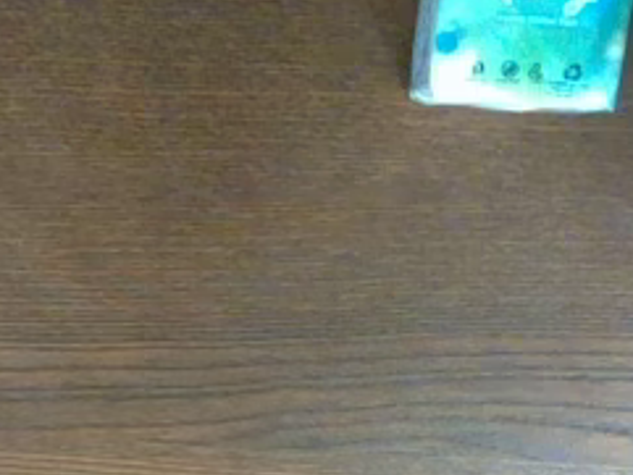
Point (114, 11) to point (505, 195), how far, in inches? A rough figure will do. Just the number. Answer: 5
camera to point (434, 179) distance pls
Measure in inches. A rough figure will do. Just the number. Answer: 11
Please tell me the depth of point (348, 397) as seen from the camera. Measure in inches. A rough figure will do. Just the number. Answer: 11
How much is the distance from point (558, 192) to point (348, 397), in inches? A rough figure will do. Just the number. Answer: 4
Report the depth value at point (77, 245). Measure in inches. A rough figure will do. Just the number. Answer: 11
